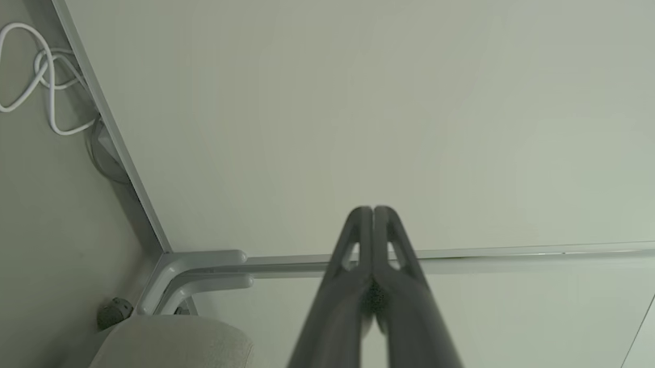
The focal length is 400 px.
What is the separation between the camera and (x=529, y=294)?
91.6 centimetres

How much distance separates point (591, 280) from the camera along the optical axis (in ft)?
2.851

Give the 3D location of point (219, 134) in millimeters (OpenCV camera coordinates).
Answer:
(-195, -91, 760)

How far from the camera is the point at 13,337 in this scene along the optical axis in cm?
62.6

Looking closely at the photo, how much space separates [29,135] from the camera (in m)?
0.679

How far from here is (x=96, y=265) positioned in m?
0.812

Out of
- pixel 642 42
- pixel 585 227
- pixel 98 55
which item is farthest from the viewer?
pixel 585 227

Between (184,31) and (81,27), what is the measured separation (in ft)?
0.541

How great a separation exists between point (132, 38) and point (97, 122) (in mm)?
225

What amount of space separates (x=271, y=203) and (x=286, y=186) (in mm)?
56

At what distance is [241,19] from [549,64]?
508 millimetres

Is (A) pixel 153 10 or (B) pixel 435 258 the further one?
(B) pixel 435 258

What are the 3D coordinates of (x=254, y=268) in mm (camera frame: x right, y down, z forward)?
(-166, 198, 951)

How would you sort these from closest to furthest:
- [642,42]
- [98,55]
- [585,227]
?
[642,42]
[98,55]
[585,227]

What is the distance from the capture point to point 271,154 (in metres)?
0.773

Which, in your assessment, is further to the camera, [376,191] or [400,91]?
[376,191]

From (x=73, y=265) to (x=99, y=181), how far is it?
0.553 feet

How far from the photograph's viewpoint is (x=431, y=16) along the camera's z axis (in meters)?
0.604

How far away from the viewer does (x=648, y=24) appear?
1.857 ft

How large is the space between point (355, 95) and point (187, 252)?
53.6 cm

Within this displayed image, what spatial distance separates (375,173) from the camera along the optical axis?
2.537ft

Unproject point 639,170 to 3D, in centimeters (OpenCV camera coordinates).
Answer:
(62.3, -2.8, 70.5)
